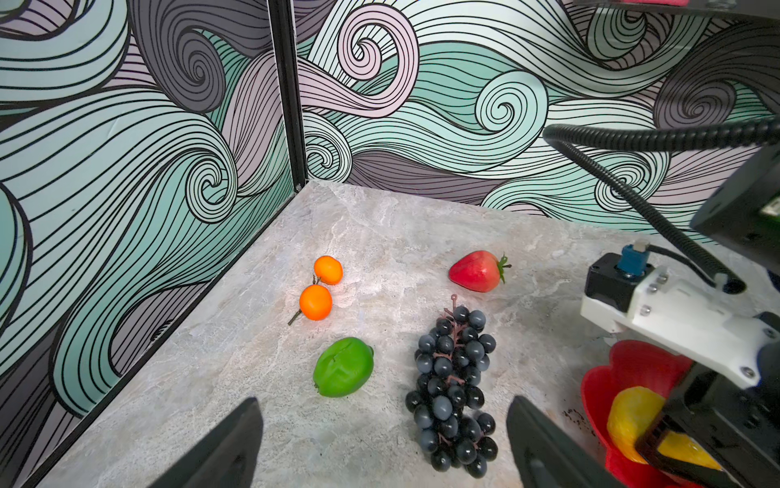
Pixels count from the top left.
(1) The strawberry seen at x=477, y=271 stays still: does the gripper need to go right to line up with it? Answer yes or no.
Solution: Yes
(2) Which vertical direction in the image should the gripper move in to avoid contact with the dark fruit seen at x=486, y=446?
Solution: Up
(3) In the camera's frame, what displacement brings the strawberry seen at x=477, y=271 to where the red fruit bowl seen at x=643, y=364 is? Give left/right, up/down and forward/back. Round it.
Solution: Right 15 cm, down 9 cm and back 10 cm
(4) The red fruit bowl seen at x=643, y=364: which way does the dark fruit seen at x=486, y=446 have to move to get there, right or left?
Solution: Right
(5) hey, quick one: if someone slid the strawberry seen at x=477, y=271 over to the dark fruit seen at x=486, y=446, would it be getting closer to the camera or farther from it?
Solution: Closer
